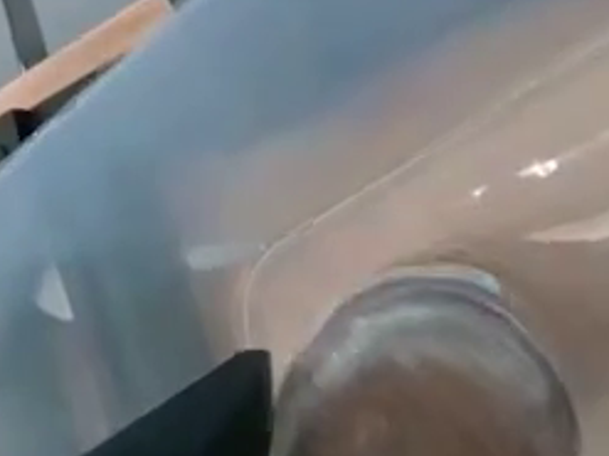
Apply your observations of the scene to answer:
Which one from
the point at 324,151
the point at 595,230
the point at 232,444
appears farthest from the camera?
the point at 324,151

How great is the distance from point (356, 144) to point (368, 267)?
2.6cm

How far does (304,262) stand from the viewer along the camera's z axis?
0.177 meters

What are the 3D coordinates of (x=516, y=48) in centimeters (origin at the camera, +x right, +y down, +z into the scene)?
(4.0, -3.3, 14.7)

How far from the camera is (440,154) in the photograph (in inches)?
6.21

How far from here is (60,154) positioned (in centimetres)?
11.4

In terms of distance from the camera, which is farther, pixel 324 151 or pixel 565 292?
pixel 324 151

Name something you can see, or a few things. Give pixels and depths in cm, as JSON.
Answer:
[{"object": "small brownish round jar", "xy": [425, 430], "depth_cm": 9.3}]

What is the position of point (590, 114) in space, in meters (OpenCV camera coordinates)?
(0.052, -0.020, 0.141)

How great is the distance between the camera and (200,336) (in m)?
0.186

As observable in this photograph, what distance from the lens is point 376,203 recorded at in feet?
0.545

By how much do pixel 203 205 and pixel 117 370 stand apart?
38mm

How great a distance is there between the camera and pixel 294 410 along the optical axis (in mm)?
102

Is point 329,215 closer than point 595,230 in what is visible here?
No

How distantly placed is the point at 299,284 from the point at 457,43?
62 millimetres

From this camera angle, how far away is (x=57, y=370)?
6.04 inches

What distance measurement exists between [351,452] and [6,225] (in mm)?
66

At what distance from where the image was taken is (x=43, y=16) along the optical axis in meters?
1.398
